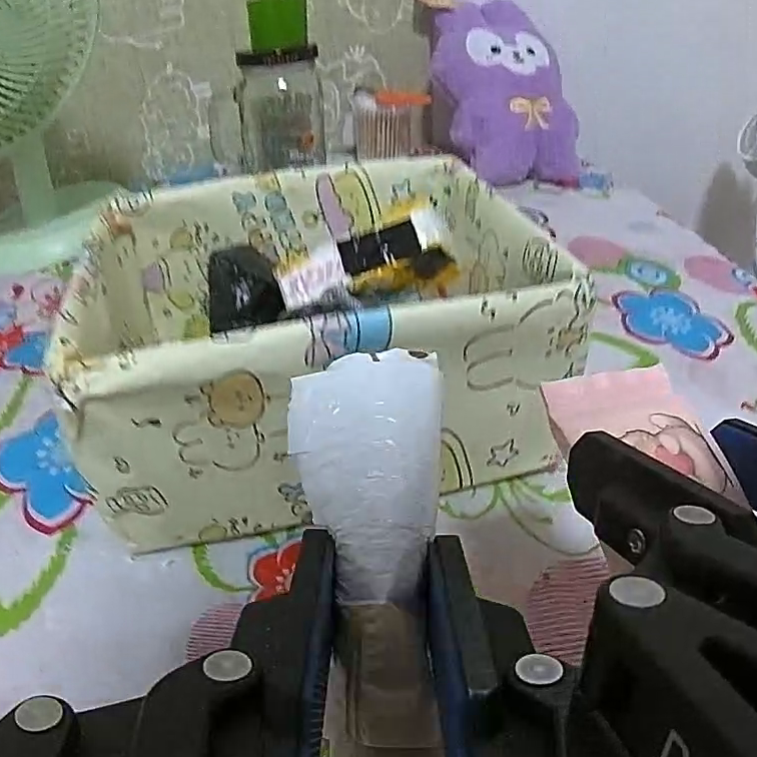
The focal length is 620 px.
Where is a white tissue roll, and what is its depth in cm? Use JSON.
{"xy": [364, 419], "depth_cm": 12.3}
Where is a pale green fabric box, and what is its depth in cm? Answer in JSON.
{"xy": [175, 419], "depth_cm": 19.0}
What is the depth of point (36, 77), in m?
0.35
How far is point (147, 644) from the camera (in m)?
0.20
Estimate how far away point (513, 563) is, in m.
0.23
